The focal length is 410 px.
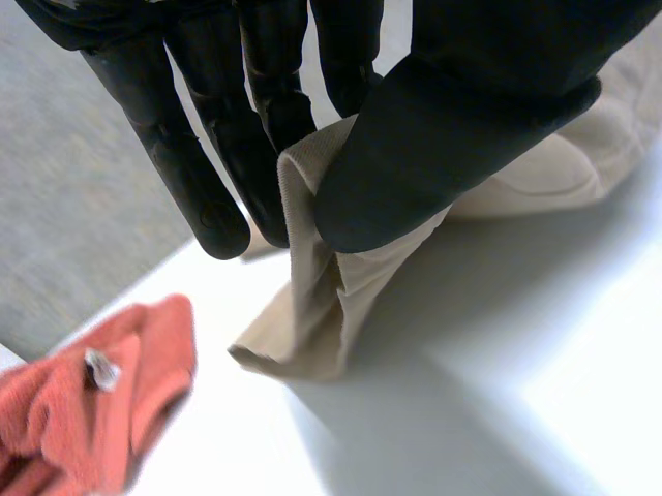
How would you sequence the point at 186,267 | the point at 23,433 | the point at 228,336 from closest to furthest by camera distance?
the point at 23,433, the point at 228,336, the point at 186,267

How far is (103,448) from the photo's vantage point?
0.886 ft

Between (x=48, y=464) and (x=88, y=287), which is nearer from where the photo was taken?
(x=48, y=464)

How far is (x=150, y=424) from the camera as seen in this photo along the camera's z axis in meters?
0.291

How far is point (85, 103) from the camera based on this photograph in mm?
616

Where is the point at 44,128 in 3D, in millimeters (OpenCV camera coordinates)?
(-430, -185, 603)

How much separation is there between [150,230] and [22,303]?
0.226 metres

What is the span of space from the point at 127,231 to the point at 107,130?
0.542 ft

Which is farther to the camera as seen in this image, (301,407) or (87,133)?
(87,133)

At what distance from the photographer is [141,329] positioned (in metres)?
0.446

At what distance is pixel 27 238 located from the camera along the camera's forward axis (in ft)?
2.060

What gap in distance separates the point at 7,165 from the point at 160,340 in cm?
43.9

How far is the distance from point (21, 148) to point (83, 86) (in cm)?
13.0

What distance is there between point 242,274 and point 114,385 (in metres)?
0.174

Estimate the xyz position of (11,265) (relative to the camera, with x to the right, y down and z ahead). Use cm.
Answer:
(-50.0, 2.1, 62.8)

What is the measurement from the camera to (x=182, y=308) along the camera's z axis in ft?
1.481

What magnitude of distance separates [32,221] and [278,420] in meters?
0.595

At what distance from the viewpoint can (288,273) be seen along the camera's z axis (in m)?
0.393

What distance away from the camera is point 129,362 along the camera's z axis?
35.7 centimetres

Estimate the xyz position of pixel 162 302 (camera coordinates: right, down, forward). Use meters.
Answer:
(-0.204, 0.061, 0.489)

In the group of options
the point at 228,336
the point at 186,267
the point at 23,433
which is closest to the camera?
the point at 23,433

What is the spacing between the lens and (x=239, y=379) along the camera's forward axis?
0.979ft
